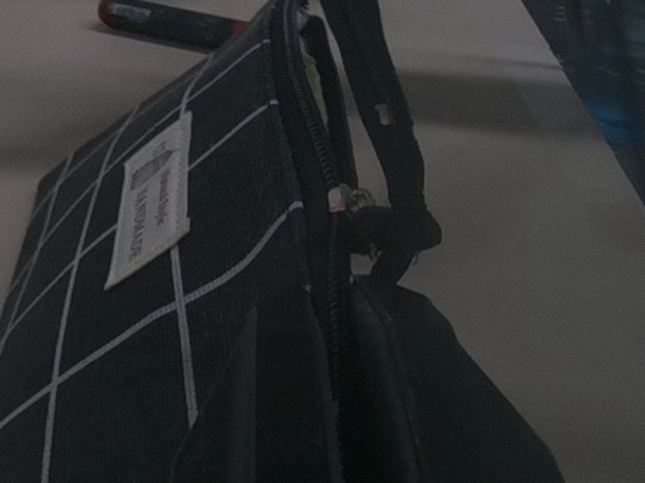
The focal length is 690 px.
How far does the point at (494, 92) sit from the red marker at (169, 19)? Roughly 0.183 meters
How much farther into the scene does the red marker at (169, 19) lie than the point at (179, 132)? Roughly 0.190 meters
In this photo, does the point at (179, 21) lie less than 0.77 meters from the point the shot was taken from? Yes
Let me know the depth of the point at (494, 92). Roughly 0.375 meters
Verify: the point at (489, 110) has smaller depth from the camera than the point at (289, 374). No
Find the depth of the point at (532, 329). Roughly 0.234 meters
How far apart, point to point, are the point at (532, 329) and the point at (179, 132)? Roughly 0.132 meters
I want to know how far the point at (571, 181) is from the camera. Roughly 0.307 meters
